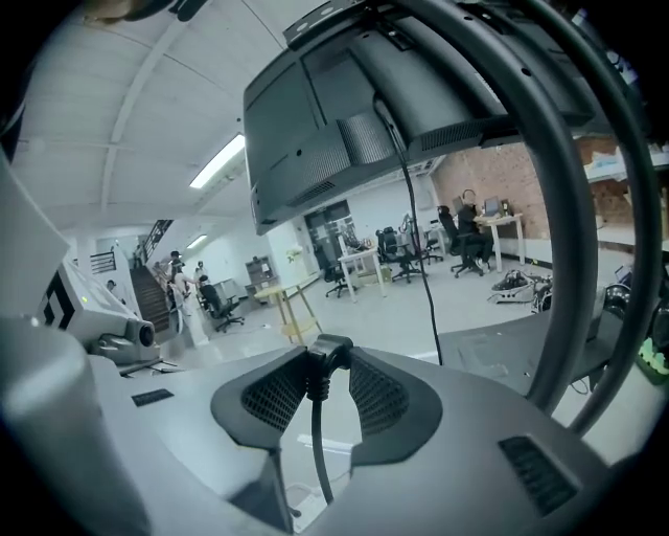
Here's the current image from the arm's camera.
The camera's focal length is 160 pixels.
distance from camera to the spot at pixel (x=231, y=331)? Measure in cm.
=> 269.4
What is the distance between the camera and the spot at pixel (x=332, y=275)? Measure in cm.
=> 315.6
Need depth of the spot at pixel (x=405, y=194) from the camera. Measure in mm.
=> 4626
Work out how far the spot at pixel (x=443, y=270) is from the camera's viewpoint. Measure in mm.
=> 2689
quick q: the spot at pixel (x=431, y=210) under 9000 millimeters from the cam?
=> yes
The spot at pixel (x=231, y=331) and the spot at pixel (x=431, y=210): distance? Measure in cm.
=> 649.6
